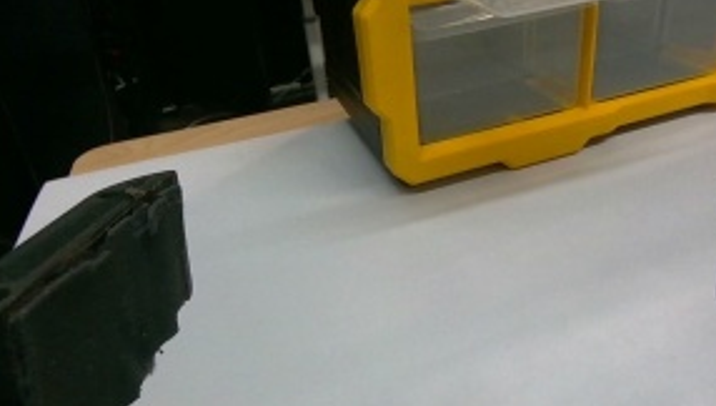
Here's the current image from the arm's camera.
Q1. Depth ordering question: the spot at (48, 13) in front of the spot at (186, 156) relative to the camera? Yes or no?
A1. No.

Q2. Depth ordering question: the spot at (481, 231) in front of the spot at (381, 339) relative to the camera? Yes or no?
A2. No.

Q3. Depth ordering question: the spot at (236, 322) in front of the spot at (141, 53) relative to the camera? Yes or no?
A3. Yes.

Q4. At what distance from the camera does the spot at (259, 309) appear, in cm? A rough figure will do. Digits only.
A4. 26

